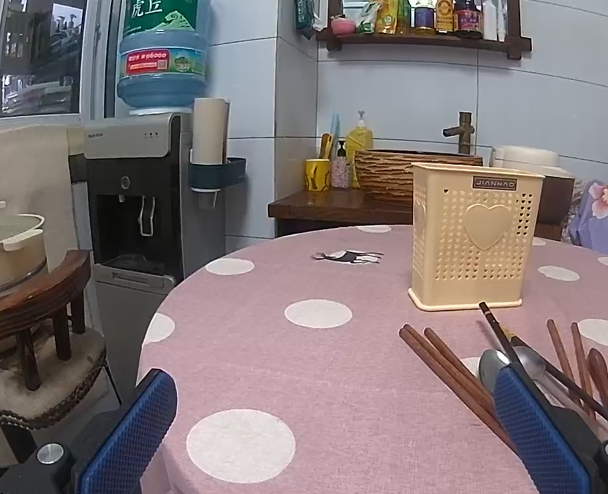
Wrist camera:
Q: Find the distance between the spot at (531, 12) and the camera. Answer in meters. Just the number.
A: 1.081
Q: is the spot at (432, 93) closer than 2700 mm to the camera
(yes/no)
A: Yes
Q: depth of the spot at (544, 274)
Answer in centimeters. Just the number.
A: 51.3
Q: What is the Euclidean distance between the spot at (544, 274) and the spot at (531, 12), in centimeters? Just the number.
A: 116.0
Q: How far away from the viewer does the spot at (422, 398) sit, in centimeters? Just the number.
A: 26.6
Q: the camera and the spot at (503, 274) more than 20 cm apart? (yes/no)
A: Yes
